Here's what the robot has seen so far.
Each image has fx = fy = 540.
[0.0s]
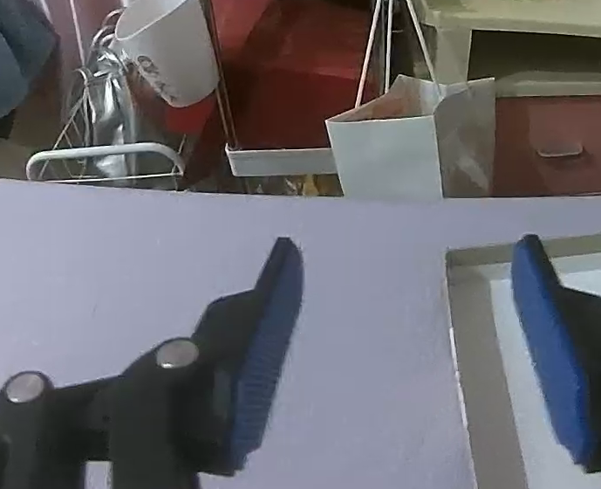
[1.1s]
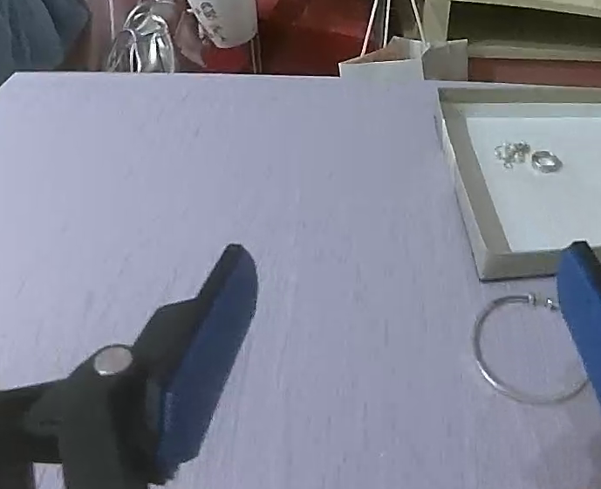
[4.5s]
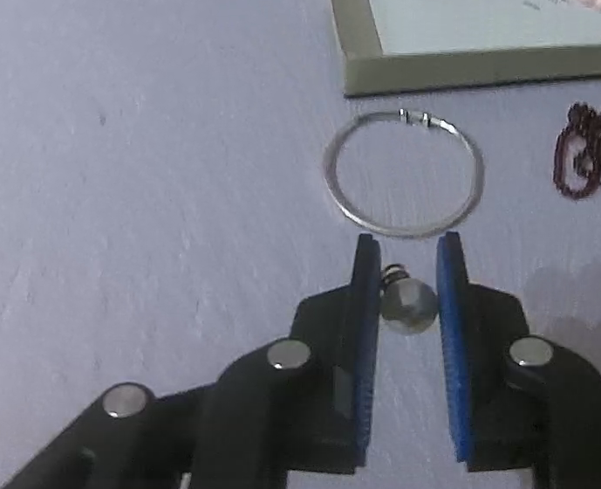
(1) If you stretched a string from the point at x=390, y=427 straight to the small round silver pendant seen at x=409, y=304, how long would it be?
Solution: ~7.5 centimeters
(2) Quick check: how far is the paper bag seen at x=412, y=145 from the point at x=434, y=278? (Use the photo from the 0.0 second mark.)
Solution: Best guess: 27.5 centimeters.
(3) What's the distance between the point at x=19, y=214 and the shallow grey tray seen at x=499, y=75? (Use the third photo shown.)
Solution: ~25.5 centimeters
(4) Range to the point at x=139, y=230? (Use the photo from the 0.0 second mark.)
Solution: I'd estimate 34.0 centimeters.
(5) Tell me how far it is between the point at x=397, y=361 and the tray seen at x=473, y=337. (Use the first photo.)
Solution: Roughly 4.0 centimeters.
